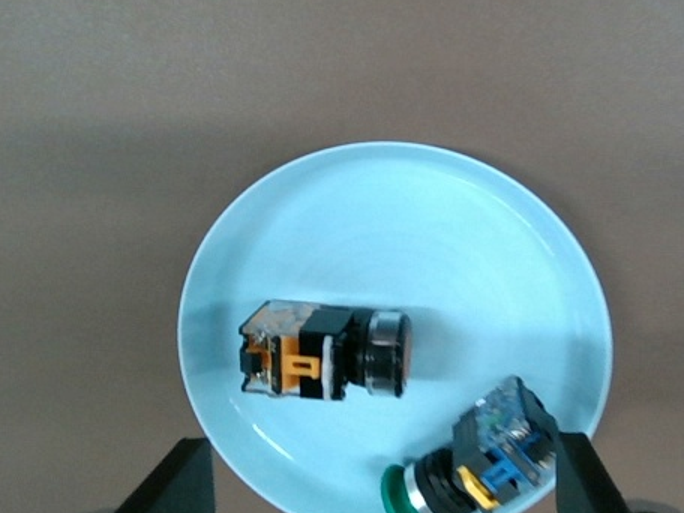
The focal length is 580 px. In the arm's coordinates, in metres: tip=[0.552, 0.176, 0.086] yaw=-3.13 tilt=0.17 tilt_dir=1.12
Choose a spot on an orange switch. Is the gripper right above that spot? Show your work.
Orange switch: pixel (323, 350)
Spot straight below the gripper: (414, 328)
Gap right in the image ~ -0.035 m
Gap up in the image ~ -0.001 m
Image right, in the arm's axes = (cos(yaw), sin(yaw)) = (cos(-3.13), sin(-3.13)) = (-1.000, -0.012)
Image up, in the arm's axes = (-sin(yaw), cos(yaw)) = (0.012, -1.000)
Move = gap right * image right + gap up * image up = -0.035 * (-1.000, -0.012) + (-0.001) * (0.012, -1.000) = (0.035, 0.001) m
Target = tip + move = (0.552, 0.176) + (0.035, 0.001) = (0.587, 0.177) m
Distance to move = sqrt(0.035**2 + 0.001**2) = 0.035 m
Lined up (within 0.02 m)? 0.035 >= 0.02, so no
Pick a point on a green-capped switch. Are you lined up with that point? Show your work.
Green-capped switch: pixel (468, 467)
Spot straight below the gripper: (414, 328)
Gap right in the image ~ 0.022 m
Gap up in the image ~ -0.053 m
Image right, in the arm's axes = (cos(yaw), sin(yaw)) = (cos(-3.13), sin(-3.13)) = (-1.000, -0.012)
Image up, in the arm's axes = (-sin(yaw), cos(yaw)) = (0.012, -1.000)
Move = gap right * image right + gap up * image up = 0.022 * (-1.000, -0.012) + (-0.053) * (0.012, -1.000) = (-0.023, 0.053) m
Target = tip + move = (0.552, 0.176) + (-0.023, 0.053) = (0.529, 0.229) m
Distance to move = sqrt((-0.023)**2 + 0.053**2) = 0.058 m
Lined up (within 0.02 m)? 0.058 >= 0.02, so no
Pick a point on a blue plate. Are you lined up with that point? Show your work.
Blue plate: pixel (390, 213)
Spot straight below the gripper: (414, 328)
Gap right in the image ~ -0.011 m
Gap up in the image ~ 0.046 m
Image right, in the arm's axes = (cos(yaw), sin(yaw)) = (cos(-3.13), sin(-3.13)) = (-1.000, -0.012)
Image up, in the arm's axes = (-sin(yaw), cos(yaw)) = (0.012, -1.000)
Move = gap right * image right + gap up * image up = -0.011 * (-1.000, -0.012) + 0.046 * (0.012, -1.000) = (0.012, -0.046) m
Target = tip + move = (0.552, 0.176) + (0.012, -0.046) = (0.564, 0.130) m
Distance to move = sqrt(0.012**2 + (-0.046)**2) = 0.048 m
Lined up (within 0.02 m)? 0.048 >= 0.02, so no
